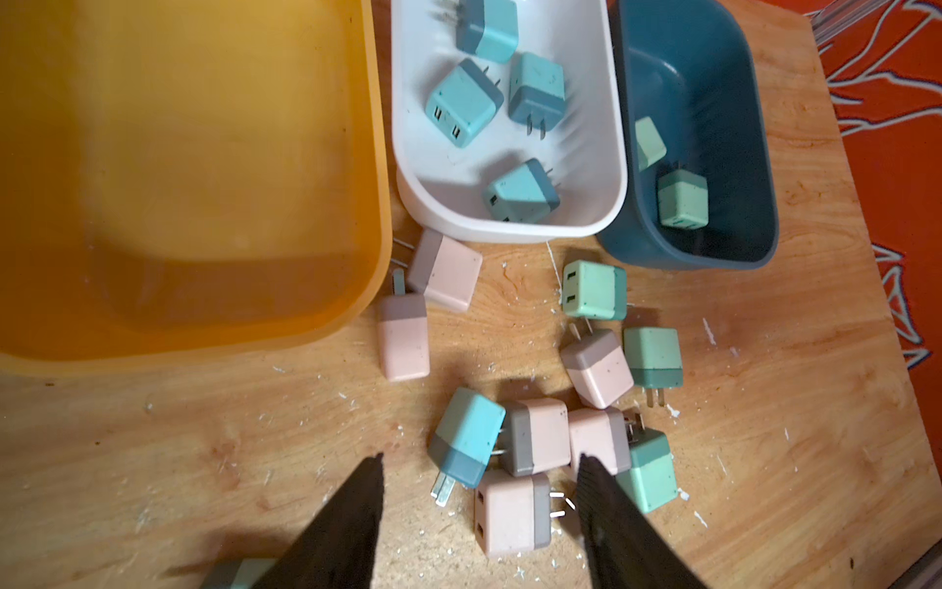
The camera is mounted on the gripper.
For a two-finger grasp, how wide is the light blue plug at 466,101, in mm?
50
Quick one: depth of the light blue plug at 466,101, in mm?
238
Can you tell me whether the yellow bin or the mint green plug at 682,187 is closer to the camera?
yellow bin
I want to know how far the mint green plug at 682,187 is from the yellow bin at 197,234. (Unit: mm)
376
